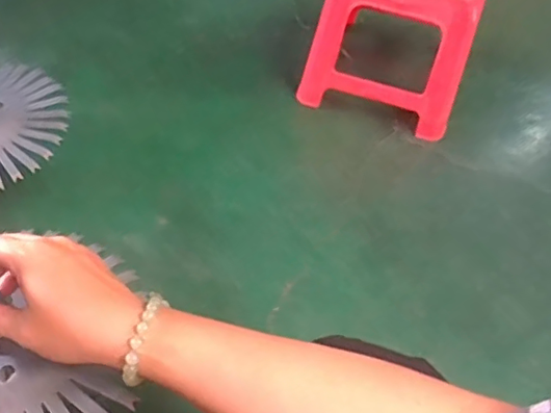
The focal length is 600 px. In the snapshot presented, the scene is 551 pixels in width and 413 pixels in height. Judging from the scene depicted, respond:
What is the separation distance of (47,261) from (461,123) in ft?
3.32

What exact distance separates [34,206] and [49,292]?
0.71m

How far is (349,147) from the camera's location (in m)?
1.12

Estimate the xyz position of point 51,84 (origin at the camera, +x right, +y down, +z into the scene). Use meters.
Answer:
(-0.277, -0.150, 0.728)

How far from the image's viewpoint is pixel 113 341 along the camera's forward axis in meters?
0.34

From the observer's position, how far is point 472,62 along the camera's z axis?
128.9 cm

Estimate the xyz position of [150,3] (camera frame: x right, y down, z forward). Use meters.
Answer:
(-0.275, -0.439, 1.312)

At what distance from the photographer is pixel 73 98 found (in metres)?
1.07

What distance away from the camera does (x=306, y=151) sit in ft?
3.61

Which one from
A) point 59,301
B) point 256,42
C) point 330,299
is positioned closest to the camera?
point 59,301

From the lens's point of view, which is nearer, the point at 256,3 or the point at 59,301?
the point at 59,301

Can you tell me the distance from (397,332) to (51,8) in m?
0.97

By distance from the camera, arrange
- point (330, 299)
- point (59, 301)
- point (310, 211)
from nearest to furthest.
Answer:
point (59, 301) < point (330, 299) < point (310, 211)

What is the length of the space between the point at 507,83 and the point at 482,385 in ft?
2.26

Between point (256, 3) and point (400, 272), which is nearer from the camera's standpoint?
point (400, 272)

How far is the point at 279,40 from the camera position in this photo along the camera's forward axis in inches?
50.67

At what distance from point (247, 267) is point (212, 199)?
0.14 m

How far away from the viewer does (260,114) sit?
115.4cm

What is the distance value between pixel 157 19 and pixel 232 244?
61.0 cm

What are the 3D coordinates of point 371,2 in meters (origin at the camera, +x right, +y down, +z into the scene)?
(0.148, -0.319, 0.986)

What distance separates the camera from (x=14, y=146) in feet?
2.19

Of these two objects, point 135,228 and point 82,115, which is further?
point 82,115

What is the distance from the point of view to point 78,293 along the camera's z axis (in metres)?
0.34
